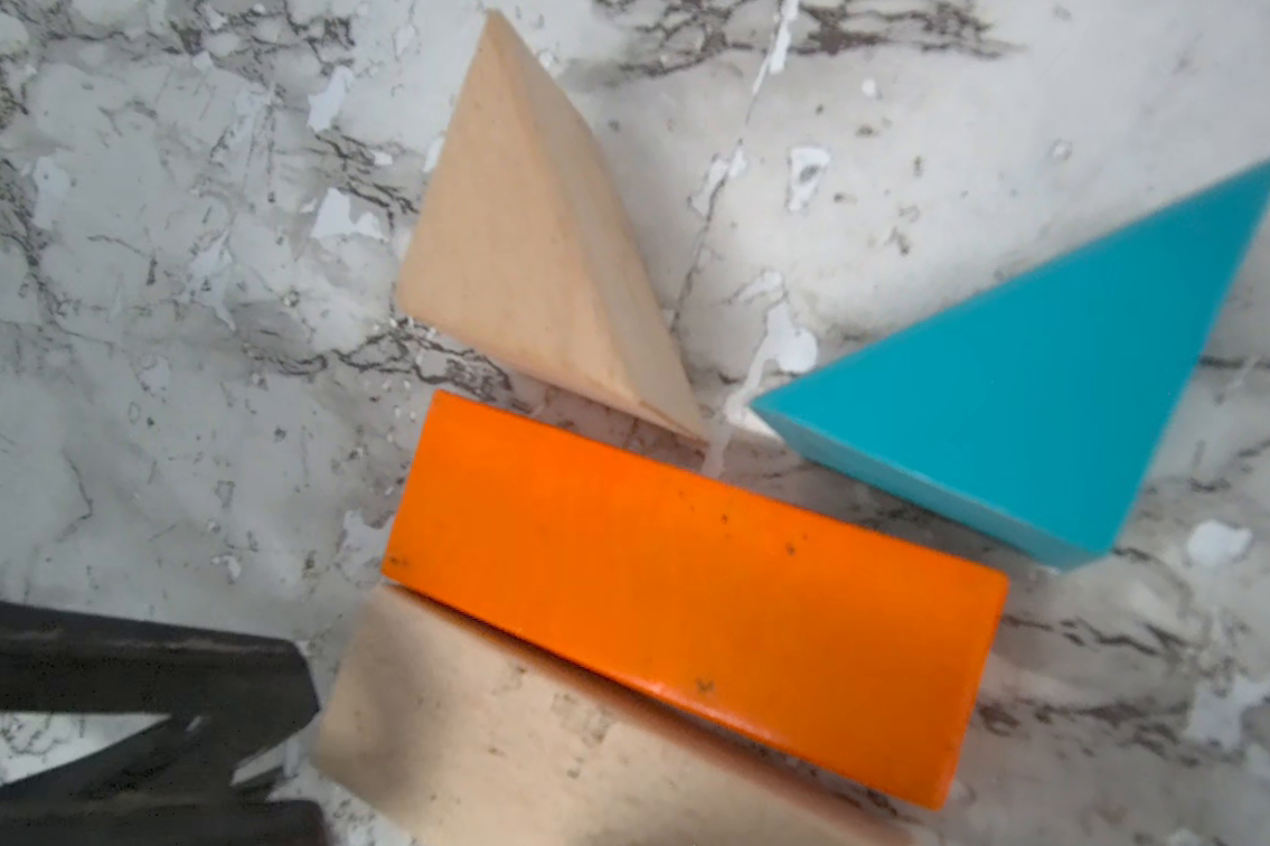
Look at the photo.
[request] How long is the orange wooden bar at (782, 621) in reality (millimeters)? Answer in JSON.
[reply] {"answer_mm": 83}
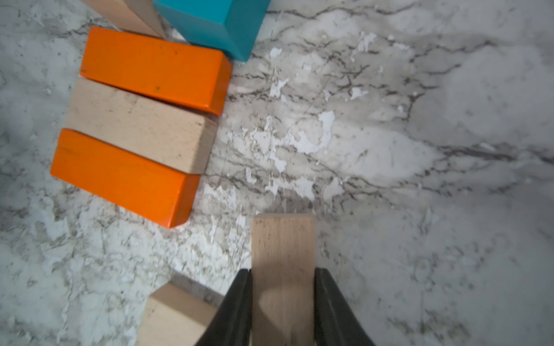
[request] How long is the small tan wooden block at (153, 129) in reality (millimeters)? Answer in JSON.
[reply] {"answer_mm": 88}
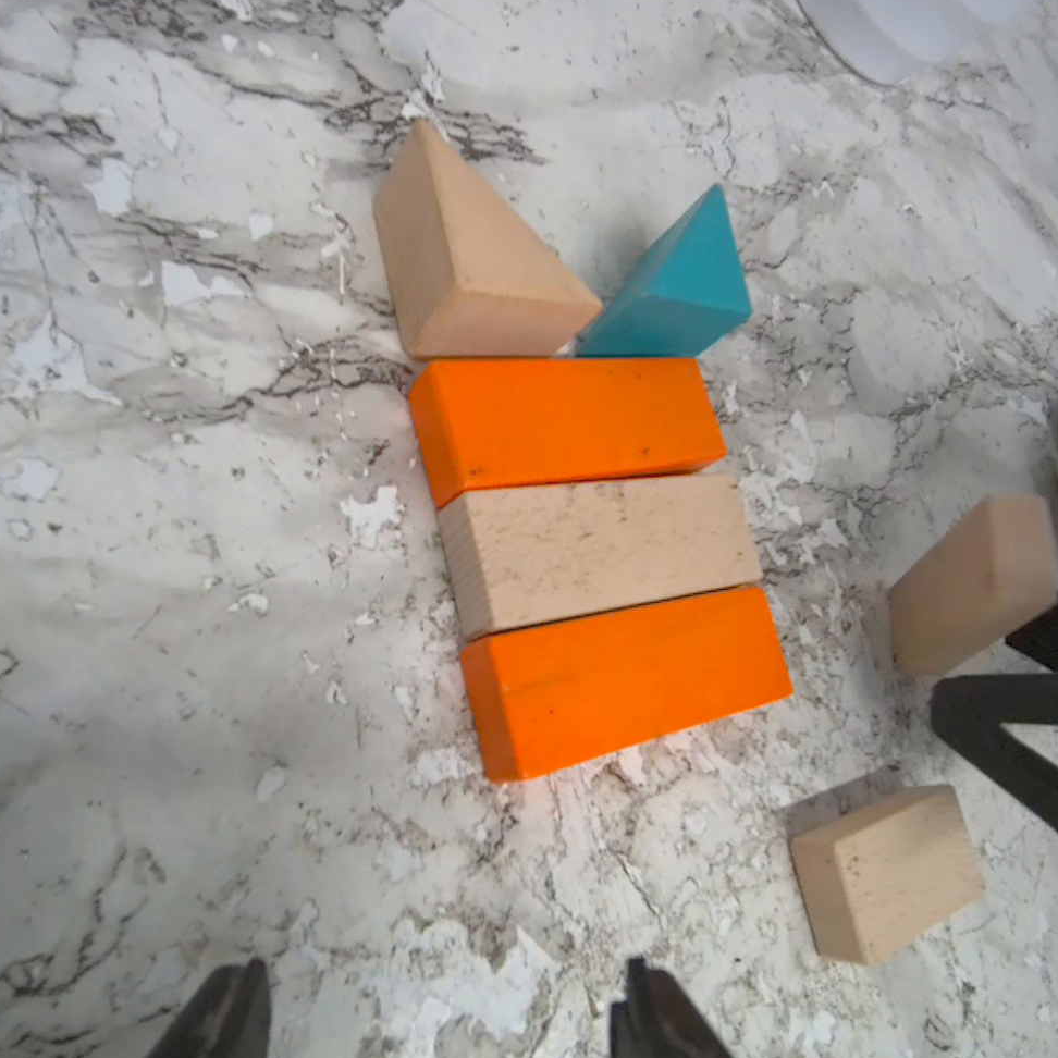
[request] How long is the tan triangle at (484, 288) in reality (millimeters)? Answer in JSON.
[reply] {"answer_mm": 52}
